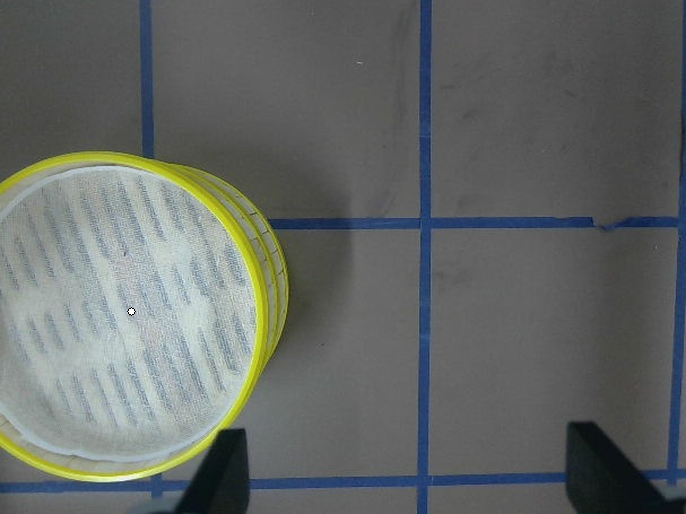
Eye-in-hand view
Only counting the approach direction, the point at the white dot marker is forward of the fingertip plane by 9 inches.
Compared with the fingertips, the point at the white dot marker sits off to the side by 7 inches left.
